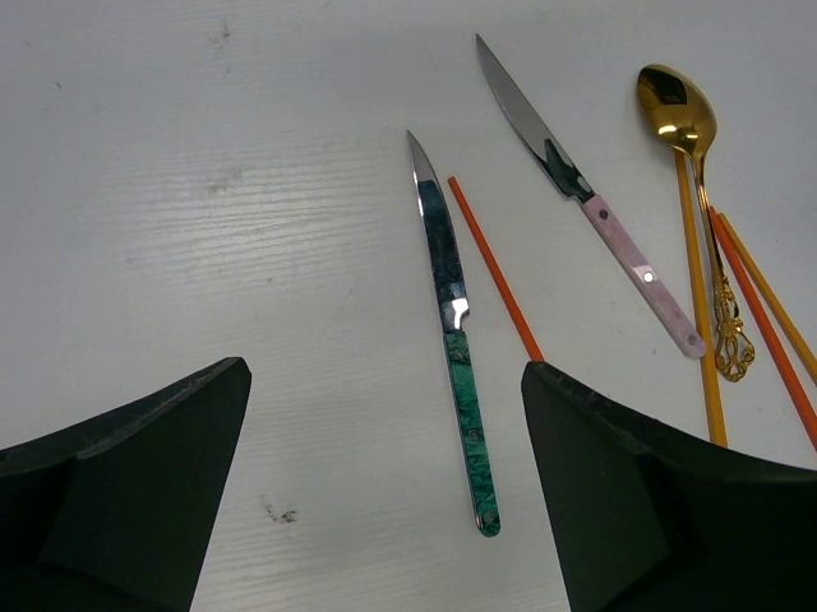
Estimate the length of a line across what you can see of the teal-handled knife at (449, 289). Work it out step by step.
True size: about 21.9 cm
Opposite edges: (425, 154), (493, 534)
Apparent size = sqrt((493 - 425)^2 + (534 - 154)^2) = 386 px
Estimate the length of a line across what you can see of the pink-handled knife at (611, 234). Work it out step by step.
True size: about 22.3 cm
Opposite edges: (480, 60), (702, 354)
Apparent size = sqrt((702 - 480)^2 + (354 - 60)^2) = 368 px
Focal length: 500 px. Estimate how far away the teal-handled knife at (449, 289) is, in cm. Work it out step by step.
Depth = focal length * true size / apparent size = 500 * 21.9 / 386 = 28.4 cm
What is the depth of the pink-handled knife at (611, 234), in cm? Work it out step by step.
Depth = focal length * true size / apparent size = 500 * 22.3 / 368 = 30.3 cm
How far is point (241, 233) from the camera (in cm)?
27.8
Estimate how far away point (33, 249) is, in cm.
26.5
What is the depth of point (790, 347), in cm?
30.9
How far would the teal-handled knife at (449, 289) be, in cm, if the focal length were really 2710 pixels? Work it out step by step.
Depth = focal length * true size / apparent size = 2710 * 21.9 / 386 = 153.8 cm
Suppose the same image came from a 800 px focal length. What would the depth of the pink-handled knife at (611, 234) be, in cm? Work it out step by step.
Depth = focal length * true size / apparent size = 800 * 22.3 / 368 = 48.5 cm
